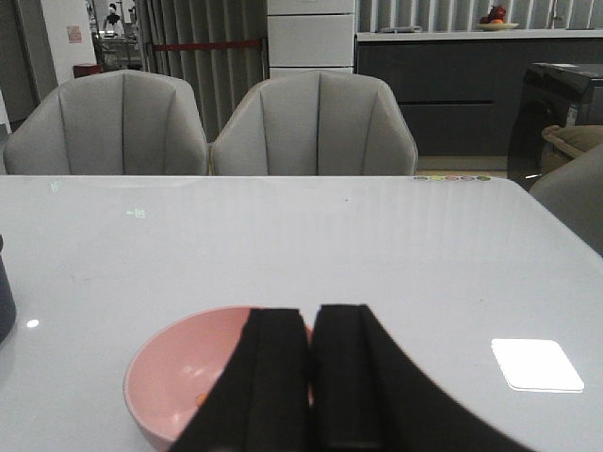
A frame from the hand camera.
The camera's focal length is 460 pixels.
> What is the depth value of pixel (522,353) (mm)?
approx. 408mm
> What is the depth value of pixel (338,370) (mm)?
approx. 86mm
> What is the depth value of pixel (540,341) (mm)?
approx. 423mm
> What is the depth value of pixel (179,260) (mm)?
approx. 582mm
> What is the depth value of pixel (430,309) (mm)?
approx. 472mm
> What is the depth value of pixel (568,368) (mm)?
approx. 390mm
